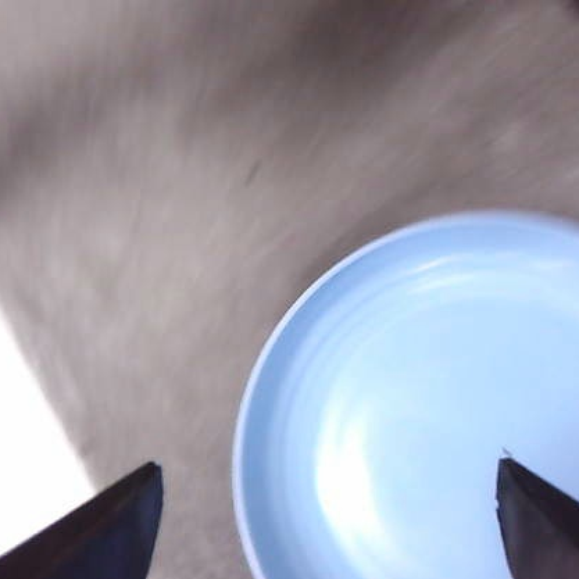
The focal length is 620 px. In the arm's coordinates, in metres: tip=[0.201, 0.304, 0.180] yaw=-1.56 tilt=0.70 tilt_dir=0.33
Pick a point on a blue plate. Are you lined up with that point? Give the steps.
Blue plate: pixel (499, 431)
Going straight down, the gripper lands at: (420, 502)
Error right in the picture ≈ 0.034 m
Error up in the picture ≈ 0.030 m
Picture right, in the arm's axes = (cos(yaw), sin(yaw)) = (cos(-1.56), sin(-1.56)) = (0.011, -1.000)
Picture up, in the arm's axes = (-sin(yaw), cos(yaw)) = (1.000, 0.011)
Move = error right × picture right + error up × picture up = 0.034 × (0.011, -1.000) + 0.030 × (1.000, 0.011) = (0.030, -0.034) m
Goal = tip + move = (0.201, 0.304) + (0.030, -0.034) = (0.231, 0.270) m
Length of the move = √(0.030² + (-0.034)²) = 0.045 m
Lined up (within 0.02 m)? 0.045 ≥ 0.02, so no
